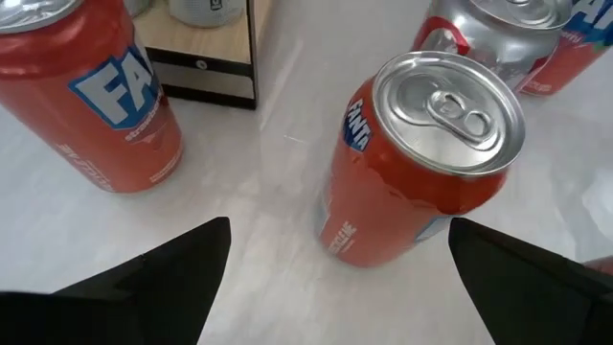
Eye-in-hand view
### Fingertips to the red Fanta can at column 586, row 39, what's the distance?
It's 0.264 m.

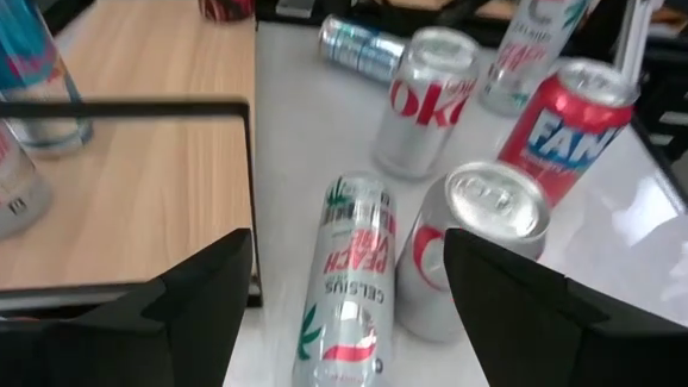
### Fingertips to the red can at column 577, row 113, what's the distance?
It's 0.247 m.

